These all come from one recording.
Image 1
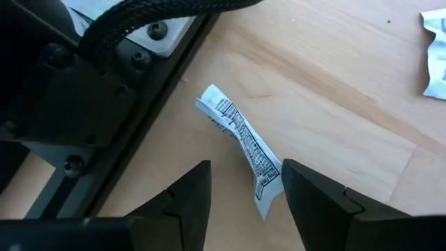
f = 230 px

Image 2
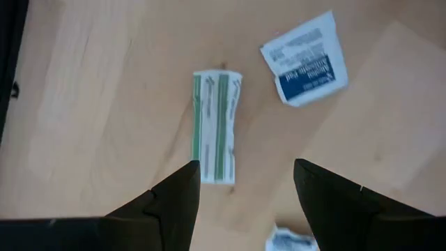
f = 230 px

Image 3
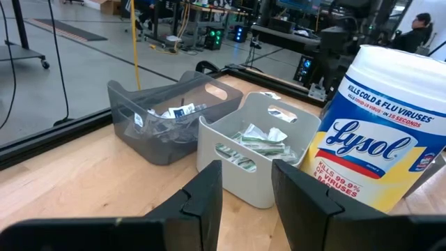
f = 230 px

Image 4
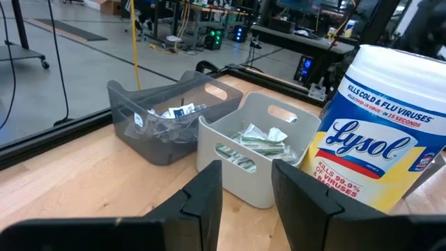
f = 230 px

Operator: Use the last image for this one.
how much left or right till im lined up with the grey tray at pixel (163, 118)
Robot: Should be 3.4 inches to the left.
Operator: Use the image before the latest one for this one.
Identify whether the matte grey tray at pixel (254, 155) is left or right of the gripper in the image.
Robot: For the matte grey tray at pixel (254, 155), it's right.
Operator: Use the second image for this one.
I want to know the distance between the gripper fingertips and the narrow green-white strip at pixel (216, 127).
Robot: Around 2.4 inches, I'd say.
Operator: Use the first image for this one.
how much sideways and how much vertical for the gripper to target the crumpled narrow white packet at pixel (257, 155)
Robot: Translate 0.2 inches to the right and 0.2 inches up.
